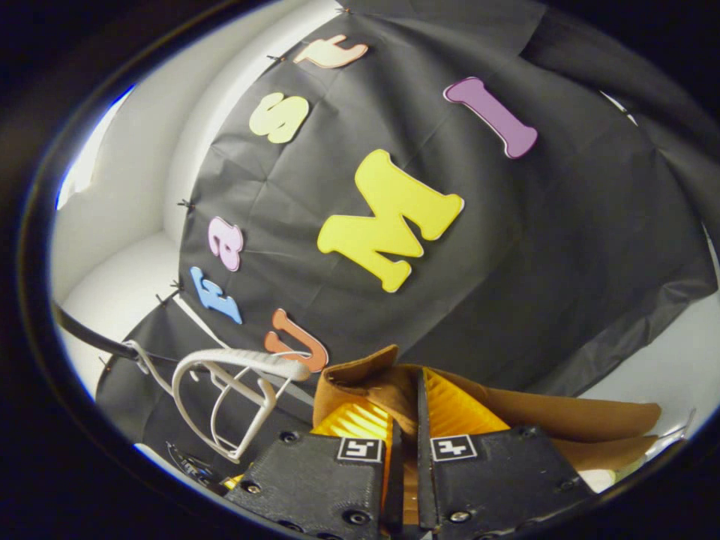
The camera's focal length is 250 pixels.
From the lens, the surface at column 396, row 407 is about 0.094m away.
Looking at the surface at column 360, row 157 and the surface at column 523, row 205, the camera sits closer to the surface at column 523, row 205.
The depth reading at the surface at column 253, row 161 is 0.687m.
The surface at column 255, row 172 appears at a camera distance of 0.695m.
